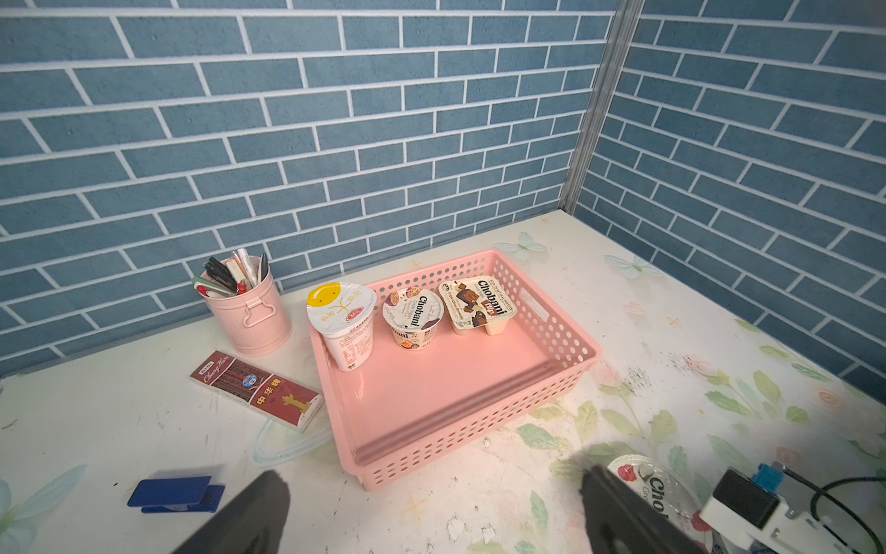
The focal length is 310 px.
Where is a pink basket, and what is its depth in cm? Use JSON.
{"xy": [456, 432], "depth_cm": 35.1}
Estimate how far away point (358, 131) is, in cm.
51.8
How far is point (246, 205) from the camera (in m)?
0.50
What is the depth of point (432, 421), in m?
0.41
